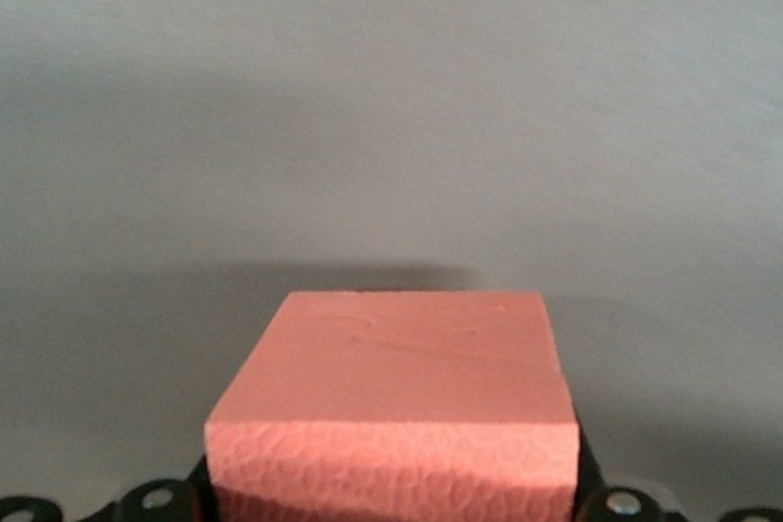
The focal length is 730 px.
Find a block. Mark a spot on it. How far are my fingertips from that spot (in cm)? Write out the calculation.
Where the fingertips would meet: pixel (409, 454), depth ≈ 16.4 cm
Block: pixel (394, 433), depth ≈ 11.9 cm
Forward = object depth − fingertip depth = 11.9 − 16.4 = -4.5 cm
Right of the fingertips ≈ 0.0 cm
Down from the fingertips ≈ -2.1 cm
Distance = √(forward² + right² + down²) = √((-4.5)² + 0.0² + (-2.1)²) = 5.0 cm
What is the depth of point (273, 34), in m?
0.193
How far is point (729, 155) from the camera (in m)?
0.205
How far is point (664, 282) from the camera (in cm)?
20.8
